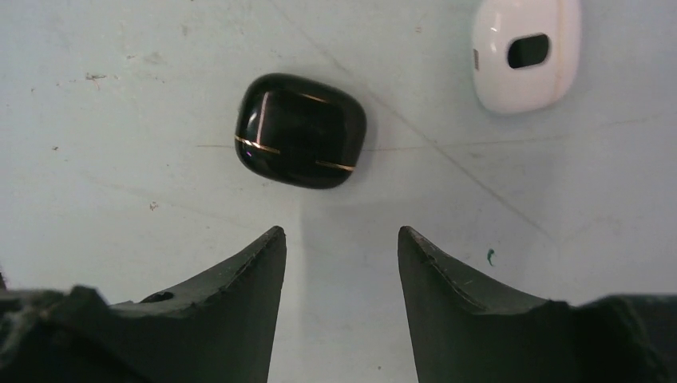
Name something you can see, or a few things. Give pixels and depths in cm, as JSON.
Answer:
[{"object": "black case", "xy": [301, 131], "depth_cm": 13.7}, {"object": "white case", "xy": [524, 51], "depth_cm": 13.9}]

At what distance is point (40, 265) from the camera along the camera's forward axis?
161 mm

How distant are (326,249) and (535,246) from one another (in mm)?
126

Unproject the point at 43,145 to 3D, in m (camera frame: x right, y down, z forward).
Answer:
(-0.126, -0.020, 0.144)

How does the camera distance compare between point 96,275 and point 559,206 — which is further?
point 559,206

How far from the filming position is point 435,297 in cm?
8.7

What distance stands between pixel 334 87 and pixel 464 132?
0.069 m

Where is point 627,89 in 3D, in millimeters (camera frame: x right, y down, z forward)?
(150, -54, 179)

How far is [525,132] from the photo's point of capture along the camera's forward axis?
17.8 cm

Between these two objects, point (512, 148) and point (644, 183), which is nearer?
point (512, 148)

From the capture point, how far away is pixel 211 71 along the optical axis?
0.475 feet

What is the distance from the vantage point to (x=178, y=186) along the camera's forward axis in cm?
15.9

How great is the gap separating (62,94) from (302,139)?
0.329 feet

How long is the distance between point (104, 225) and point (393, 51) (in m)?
0.156

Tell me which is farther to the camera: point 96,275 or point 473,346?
point 96,275

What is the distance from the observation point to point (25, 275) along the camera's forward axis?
0.531ft

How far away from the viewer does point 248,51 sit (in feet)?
0.474

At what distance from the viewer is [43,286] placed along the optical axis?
165 mm
